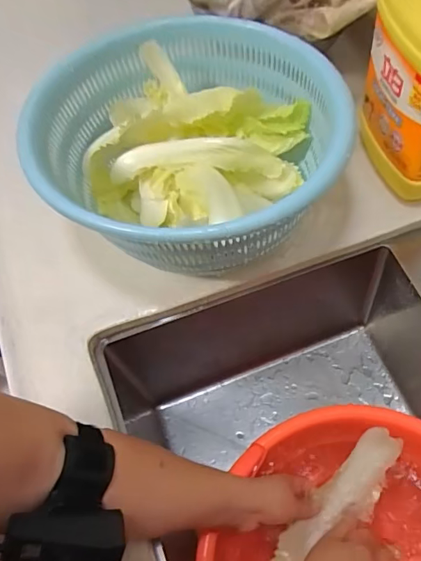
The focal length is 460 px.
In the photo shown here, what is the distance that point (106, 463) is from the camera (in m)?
0.330

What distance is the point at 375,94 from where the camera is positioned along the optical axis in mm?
529

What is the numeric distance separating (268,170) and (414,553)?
45.3 centimetres

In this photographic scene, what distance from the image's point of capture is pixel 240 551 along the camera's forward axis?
443 mm

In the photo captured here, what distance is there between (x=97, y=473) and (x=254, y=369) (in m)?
0.375

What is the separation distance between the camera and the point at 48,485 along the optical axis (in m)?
0.313

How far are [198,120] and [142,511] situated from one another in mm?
401

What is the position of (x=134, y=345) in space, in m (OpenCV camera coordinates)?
(-0.094, 0.093, 0.624)

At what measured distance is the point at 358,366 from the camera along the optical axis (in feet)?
2.136

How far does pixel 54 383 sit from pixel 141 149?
0.256 meters

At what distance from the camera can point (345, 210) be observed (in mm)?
530

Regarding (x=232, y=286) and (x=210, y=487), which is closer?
(x=210, y=487)

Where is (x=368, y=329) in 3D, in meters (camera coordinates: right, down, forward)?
(0.248, 0.079, 0.677)

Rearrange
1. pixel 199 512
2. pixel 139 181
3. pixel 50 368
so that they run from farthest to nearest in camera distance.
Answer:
pixel 139 181, pixel 50 368, pixel 199 512

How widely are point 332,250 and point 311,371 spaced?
0.218 m

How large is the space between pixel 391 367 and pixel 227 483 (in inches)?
14.26

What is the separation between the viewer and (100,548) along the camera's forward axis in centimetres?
29.1

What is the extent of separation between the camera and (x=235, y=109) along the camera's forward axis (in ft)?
1.757

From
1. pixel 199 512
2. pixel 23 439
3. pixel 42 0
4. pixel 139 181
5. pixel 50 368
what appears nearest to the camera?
pixel 23 439

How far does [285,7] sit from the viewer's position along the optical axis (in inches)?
21.59

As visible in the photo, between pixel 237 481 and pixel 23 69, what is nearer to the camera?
pixel 237 481

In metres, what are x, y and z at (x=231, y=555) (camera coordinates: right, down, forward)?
(0.020, 0.292, 0.439)

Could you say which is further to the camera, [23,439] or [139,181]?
[139,181]
